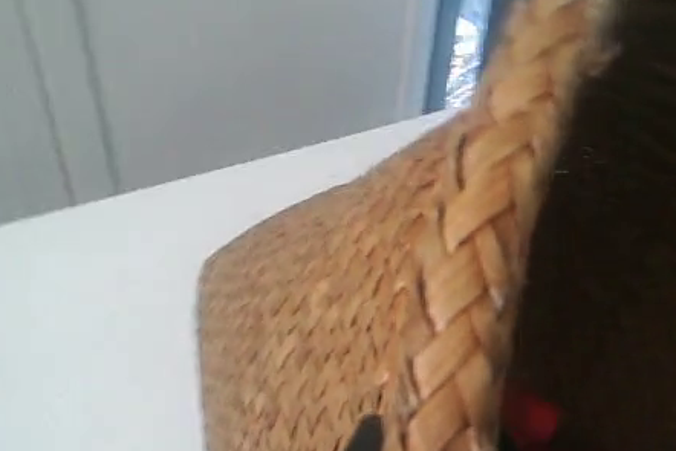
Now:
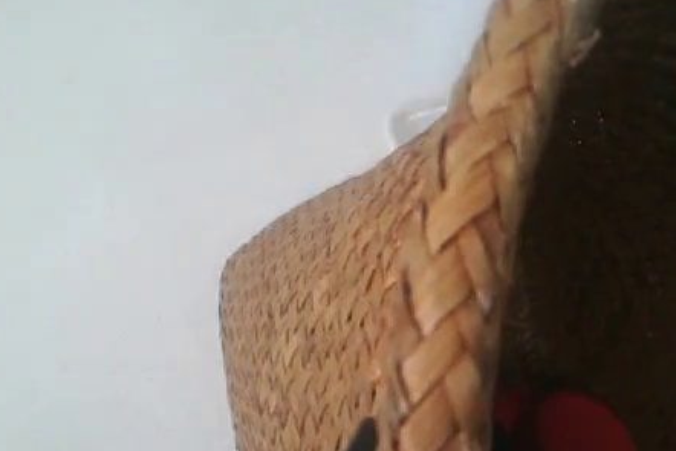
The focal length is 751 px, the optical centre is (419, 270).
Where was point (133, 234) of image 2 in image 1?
[160, 410]
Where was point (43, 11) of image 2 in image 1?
[74, 218]
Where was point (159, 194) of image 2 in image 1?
[182, 370]
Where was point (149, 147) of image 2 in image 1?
[171, 327]
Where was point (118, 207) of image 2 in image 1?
[145, 386]
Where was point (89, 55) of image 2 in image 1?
[116, 252]
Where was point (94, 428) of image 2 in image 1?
out of view
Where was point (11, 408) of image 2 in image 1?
out of view
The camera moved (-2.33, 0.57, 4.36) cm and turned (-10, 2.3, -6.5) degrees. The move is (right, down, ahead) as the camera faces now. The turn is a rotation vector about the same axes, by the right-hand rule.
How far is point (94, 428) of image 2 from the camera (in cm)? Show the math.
Same point in image 1: out of view, so can't triangulate
Depth by eye ≈ 40.9 cm
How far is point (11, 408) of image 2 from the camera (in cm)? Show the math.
Same point in image 1: out of view, so can't triangulate
Depth by eye ≈ 40.5 cm
